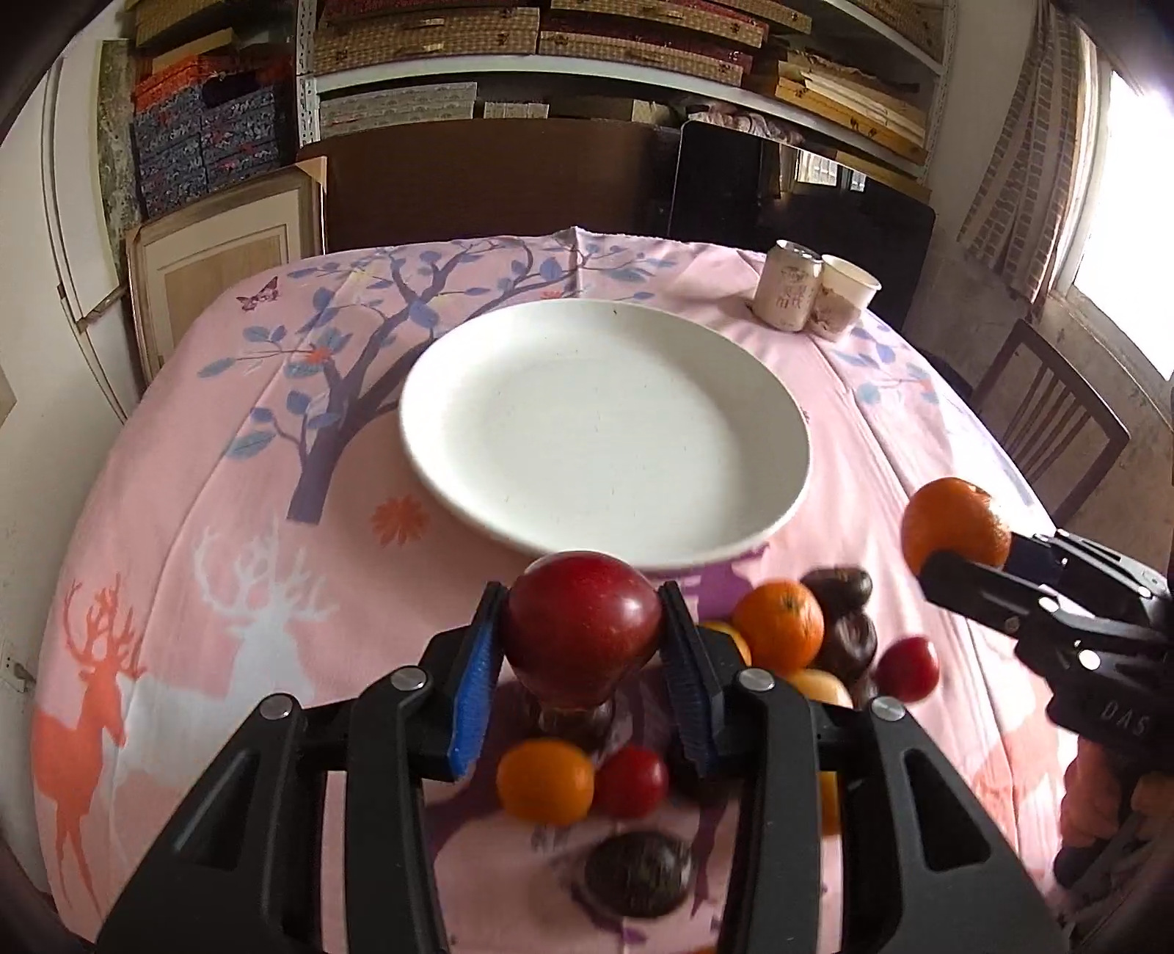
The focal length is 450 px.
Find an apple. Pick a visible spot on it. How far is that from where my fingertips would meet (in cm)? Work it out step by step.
Where the fingertips would meet: pixel (579, 601), depth ≈ 13.1 cm
Apple: pixel (579, 624), depth ≈ 9.4 cm
Forward = object depth - fingertip depth = 9.4 - 13.1 = -3.7 cm
Right of the fingertips ≈ 0.0 cm
Down from the fingertips ≈ -0.5 cm
Total distance = √(forward² + right² + down²) = √((-3.7)² + 0.0² + (-0.5)²) = 3.7 cm
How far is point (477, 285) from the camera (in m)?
0.422
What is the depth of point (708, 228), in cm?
99.4
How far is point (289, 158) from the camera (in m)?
0.743
